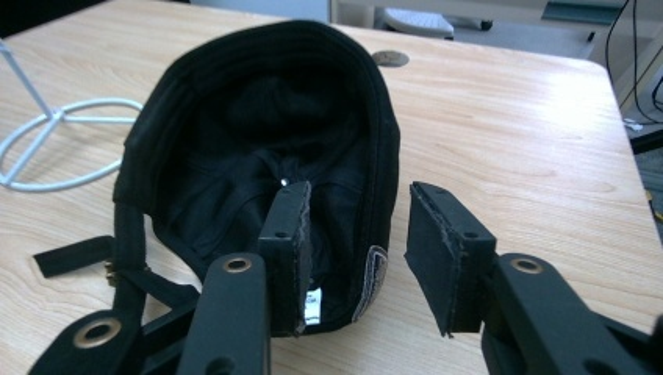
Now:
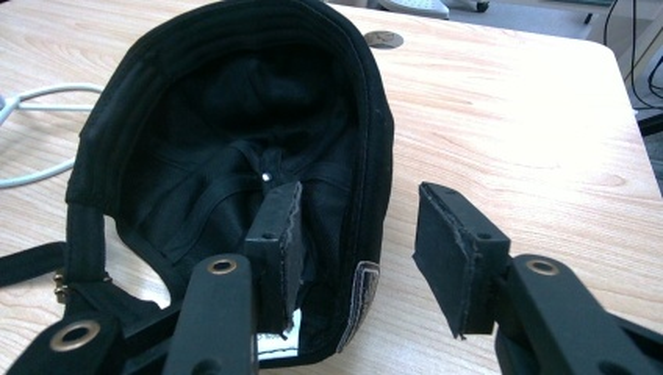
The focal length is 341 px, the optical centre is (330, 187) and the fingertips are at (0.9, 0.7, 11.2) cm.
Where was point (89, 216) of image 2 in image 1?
[132, 213]
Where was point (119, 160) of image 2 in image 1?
[156, 165]
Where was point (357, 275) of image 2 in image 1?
[369, 257]
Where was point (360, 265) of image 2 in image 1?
[371, 249]
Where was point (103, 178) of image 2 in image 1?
[143, 181]
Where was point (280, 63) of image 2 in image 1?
[298, 81]
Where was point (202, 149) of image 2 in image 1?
[226, 157]
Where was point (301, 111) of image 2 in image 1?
[316, 124]
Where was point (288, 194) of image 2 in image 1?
[298, 193]
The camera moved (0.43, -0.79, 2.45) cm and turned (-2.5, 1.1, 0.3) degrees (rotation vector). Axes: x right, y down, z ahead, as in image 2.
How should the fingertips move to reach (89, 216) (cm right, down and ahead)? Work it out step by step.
Same point in image 1: (132, 213)
Lens distortion: small
Corrected for the turn = (132, 213) rotated by (2.5, -1.1, -0.3) degrees = (124, 199)
Shift in x = 124 - 89 = 35 px
Pixels from centre = 124 - 330 = -206 px
Depth = (focal length × move right - pixels from centre × move ahead) / shift = (341 × 0.43 - (-206) × 2.45) / 35 = (146.63 - (-504.7)) / 35 = 651.33 / 35 = 18.6 cm
Right of the camera ≈ -13.3 cm
Down from the camera ≈ 1.6 cm
From the fingertips = (right, down, depth) - fingertips = (-13.3, 1.6, 18.6) - (0.9, 0.7, 11.2) = (-14.2, 0.9, 7.4) cm
Is that point where the fingertips would close? no
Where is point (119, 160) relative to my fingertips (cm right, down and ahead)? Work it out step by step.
Same point in image 1: (156, 165)
Lens distortion: small
Corrected for the turn = (156, 165) rotated by (2.5, -1.1, -0.3) degrees = (147, 151)
Shift in x = 147 - 119 = 28 px
Pixels from centre = 147 - 330 = -183 px
Depth = (focal length × move right - pixels from centre × move ahead) / shift = (341 × 0.43 - (-183) × 2.45) / 28 = (146.63 - (-448.35)) / 28 = 594.98 / 28 = 21.2 cm
Right of the camera ≈ -13.3 cm
Down from the camera ≈ -1.7 cm
From the fingertips = (right, down, depth) - fingertips = (-13.3, -1.7, 21.2) - (0.9, 0.7, 11.2) = (-14.2, -2.4, 10.0) cm
Is that point where the fingertips would close? no
